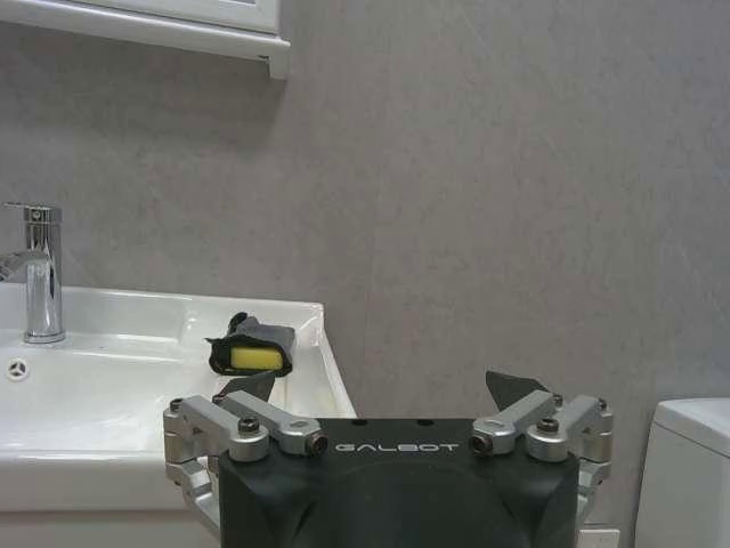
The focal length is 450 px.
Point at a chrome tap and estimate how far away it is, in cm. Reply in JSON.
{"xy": [39, 259], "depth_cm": 59.8}
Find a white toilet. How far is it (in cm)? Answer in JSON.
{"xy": [686, 488], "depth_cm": 78.3}
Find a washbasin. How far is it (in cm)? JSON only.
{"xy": [84, 399], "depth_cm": 58.4}
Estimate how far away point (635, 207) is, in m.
0.84
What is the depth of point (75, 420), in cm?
57.5
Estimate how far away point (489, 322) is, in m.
0.81
